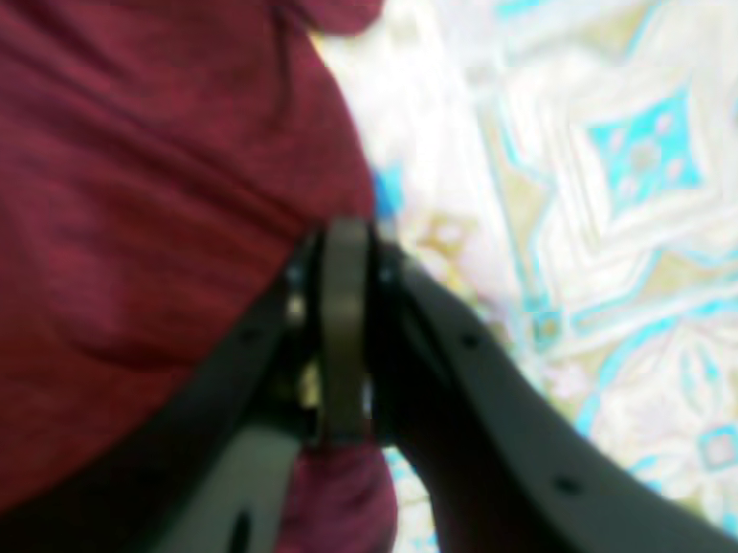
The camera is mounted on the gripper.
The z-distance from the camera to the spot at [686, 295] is one hundred fifty-two millimetres.
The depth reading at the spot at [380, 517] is one hundred fifty-six millimetres.
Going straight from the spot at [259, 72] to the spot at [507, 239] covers eighty-three millimetres.
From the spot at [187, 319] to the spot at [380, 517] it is eighty-two millimetres.
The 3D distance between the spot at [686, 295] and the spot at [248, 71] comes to one hundred thirty-eight millimetres.
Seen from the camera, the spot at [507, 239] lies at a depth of one hundred fifty-one millimetres.
